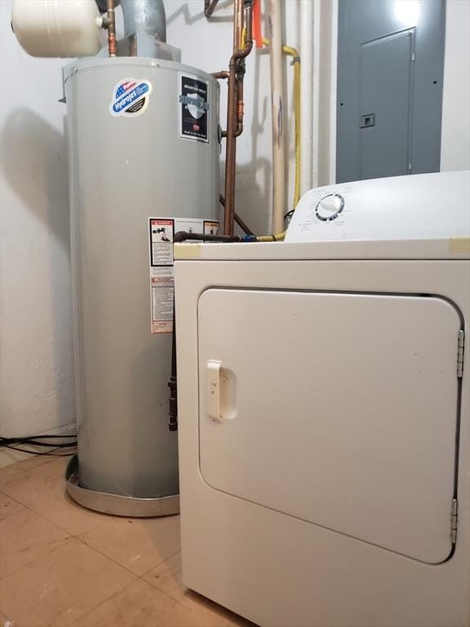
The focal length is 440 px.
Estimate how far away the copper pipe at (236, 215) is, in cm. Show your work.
Endpoints: (219, 195), (252, 236)
Actual span ~ 21.1 cm
Apparent span = sqrt((252 - 219)**2 + (236 - 195)**2) = 53 px
Distance = focal length * actual span / apparent span = 440 * 21.1 / 53 = 175.2 cm
